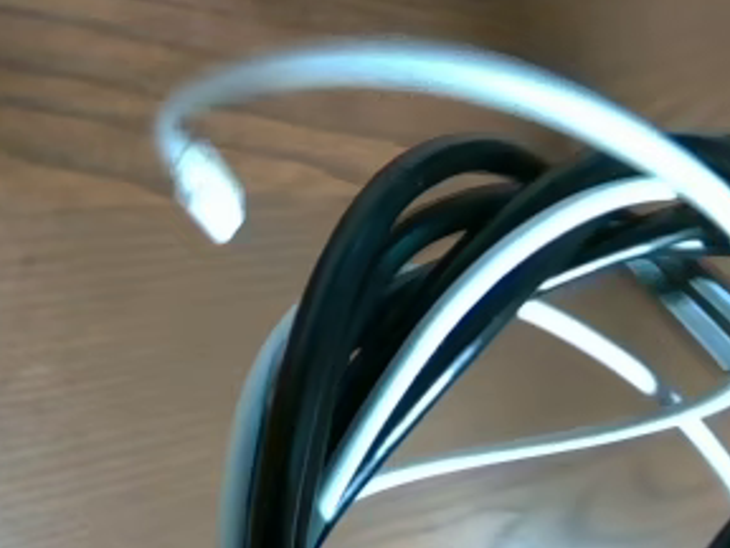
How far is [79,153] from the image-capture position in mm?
268

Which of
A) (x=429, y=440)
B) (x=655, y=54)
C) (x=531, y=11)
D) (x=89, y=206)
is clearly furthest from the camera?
(x=655, y=54)

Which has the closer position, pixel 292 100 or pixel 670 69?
pixel 292 100

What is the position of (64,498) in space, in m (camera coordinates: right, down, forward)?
(-0.104, 0.077, 0.270)

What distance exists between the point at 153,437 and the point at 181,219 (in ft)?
0.27

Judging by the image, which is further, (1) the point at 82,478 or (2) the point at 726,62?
(2) the point at 726,62

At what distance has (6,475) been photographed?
25.5 centimetres

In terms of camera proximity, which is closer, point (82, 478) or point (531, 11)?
point (82, 478)

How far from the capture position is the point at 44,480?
10.40 inches

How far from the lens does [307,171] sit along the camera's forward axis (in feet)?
1.12

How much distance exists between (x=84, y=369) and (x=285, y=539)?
0.696 feet

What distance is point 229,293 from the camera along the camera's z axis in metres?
0.32

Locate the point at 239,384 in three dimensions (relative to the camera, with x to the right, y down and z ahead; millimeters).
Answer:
(-50, 44, 321)

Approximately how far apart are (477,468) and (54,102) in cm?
28.3

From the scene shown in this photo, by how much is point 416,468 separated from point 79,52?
0.804 feet

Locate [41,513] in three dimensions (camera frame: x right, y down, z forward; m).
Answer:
(-0.110, 0.081, 0.264)

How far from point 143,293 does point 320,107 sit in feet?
0.36

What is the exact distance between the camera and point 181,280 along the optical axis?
11.79 inches

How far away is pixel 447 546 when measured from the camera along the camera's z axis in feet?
1.39

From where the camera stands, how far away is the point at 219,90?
0.31 metres

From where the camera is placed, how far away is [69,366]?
0.883 feet

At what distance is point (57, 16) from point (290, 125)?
10.3 centimetres

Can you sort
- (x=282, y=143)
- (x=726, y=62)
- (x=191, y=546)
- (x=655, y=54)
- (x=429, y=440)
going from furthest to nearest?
(x=726, y=62), (x=655, y=54), (x=429, y=440), (x=282, y=143), (x=191, y=546)
